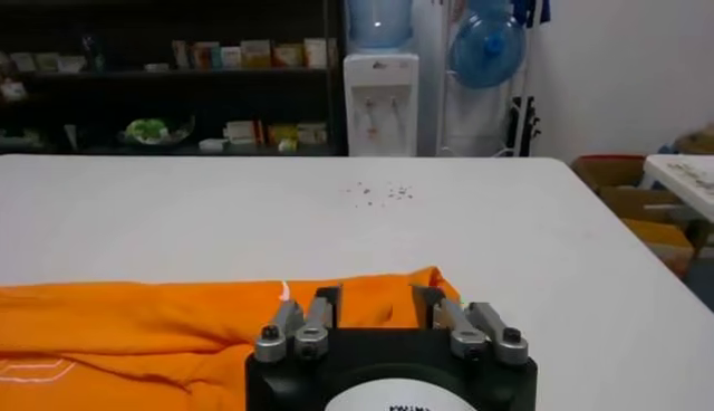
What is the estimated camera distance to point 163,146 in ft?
6.220

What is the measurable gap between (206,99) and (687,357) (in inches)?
83.36

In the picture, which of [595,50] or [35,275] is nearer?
[35,275]

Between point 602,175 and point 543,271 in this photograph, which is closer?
point 543,271

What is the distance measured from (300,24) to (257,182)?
1.414 meters

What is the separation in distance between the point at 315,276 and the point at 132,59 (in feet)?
6.942

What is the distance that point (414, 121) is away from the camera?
1.553 m

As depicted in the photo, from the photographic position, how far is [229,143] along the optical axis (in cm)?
190.3

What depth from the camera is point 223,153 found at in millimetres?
1815

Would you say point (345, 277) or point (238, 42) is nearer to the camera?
point (345, 277)

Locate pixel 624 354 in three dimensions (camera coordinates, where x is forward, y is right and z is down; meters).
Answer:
(0.290, 0.211, 0.118)

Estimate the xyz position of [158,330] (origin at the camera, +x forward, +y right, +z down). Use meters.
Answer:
(0.333, -0.186, 0.113)

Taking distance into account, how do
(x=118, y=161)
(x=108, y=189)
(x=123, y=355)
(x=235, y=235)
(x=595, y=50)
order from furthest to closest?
1. (x=595, y=50)
2. (x=118, y=161)
3. (x=108, y=189)
4. (x=235, y=235)
5. (x=123, y=355)

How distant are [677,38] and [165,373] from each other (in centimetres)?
223.2

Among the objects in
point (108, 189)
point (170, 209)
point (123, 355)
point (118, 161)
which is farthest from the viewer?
point (118, 161)

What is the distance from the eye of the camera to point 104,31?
187.8 cm

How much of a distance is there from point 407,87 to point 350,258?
3.952 feet

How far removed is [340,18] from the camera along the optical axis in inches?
67.65

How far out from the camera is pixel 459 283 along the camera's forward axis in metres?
0.376

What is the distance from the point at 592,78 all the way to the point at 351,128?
1.188 meters

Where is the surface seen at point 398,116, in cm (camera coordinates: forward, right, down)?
(155.0, 15.9, -38.2)

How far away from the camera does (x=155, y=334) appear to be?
329 millimetres

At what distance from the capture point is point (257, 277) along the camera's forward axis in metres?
0.398
